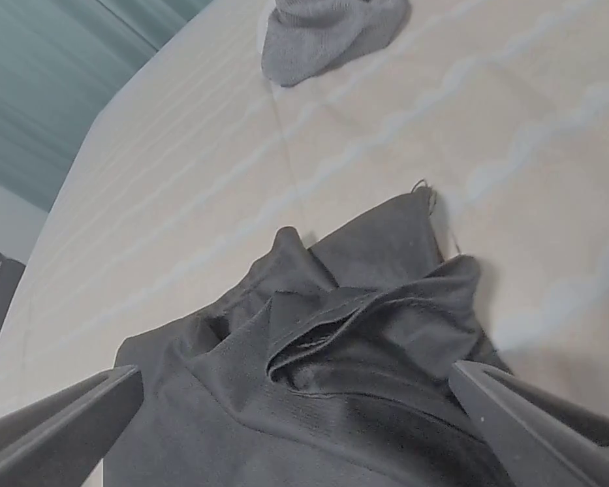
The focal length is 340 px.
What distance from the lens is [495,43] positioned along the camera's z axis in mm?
195

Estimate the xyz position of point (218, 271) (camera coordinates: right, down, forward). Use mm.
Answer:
(-68, 23, 266)

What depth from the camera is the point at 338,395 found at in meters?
0.148

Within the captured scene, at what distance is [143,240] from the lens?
0.377 metres

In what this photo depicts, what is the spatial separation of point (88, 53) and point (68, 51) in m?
0.109

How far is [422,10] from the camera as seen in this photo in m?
0.258

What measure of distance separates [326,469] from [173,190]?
1.125 feet

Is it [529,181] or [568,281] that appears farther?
[529,181]

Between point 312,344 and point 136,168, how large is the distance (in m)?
0.494

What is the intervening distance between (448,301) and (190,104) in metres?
0.510

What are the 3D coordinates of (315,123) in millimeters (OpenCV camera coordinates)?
(10, -101, 276)

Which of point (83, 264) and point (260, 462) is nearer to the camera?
point (260, 462)

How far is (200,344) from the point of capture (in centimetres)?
21.7

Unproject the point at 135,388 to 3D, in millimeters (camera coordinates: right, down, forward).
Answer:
(-47, 42, 86)

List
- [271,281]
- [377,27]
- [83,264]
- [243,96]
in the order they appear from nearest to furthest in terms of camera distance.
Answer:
[271,281] → [377,27] → [243,96] → [83,264]

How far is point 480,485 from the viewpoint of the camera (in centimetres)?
10.3

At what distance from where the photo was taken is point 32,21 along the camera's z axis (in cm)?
108.9

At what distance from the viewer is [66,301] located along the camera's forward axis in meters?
0.464

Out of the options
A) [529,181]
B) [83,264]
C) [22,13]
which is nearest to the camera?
[529,181]

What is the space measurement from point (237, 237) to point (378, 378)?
0.166m

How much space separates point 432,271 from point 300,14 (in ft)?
0.860

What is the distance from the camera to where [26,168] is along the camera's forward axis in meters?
1.797

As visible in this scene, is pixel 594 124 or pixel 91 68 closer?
pixel 594 124
